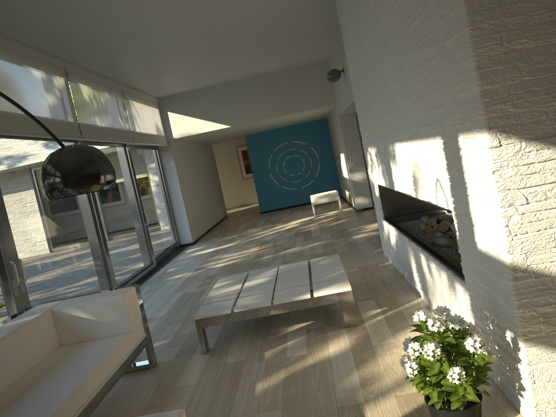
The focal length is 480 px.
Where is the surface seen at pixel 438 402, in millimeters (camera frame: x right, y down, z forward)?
(688, 856, 2057)

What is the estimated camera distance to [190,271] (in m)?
7.18

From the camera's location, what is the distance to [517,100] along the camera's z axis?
75.5 inches

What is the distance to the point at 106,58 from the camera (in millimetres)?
6110

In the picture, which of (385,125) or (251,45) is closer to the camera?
(385,125)

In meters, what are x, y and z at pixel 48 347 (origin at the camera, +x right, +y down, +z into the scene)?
(-1.55, 0.98, 3.26)

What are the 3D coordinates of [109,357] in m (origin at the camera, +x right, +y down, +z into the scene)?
(-1.04, 0.96, 2.98)

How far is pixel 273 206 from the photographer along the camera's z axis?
1323 centimetres

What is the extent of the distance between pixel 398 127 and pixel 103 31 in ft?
11.1

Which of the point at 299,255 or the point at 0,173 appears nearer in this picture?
the point at 0,173

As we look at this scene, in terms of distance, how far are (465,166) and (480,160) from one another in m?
0.20

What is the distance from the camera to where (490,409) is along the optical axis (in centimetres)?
225

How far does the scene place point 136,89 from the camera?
836cm

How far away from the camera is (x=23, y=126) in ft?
15.4

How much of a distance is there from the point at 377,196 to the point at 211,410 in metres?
3.20

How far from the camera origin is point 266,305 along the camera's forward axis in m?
3.65

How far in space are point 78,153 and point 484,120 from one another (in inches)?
62.9

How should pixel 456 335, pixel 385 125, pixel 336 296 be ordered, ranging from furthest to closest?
1. pixel 385 125
2. pixel 336 296
3. pixel 456 335

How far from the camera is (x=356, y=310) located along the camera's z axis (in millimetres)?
3974

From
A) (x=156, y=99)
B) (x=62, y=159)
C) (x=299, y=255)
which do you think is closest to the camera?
(x=62, y=159)

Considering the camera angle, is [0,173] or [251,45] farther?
[251,45]

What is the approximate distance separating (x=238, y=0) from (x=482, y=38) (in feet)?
12.0

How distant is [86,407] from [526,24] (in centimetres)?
280
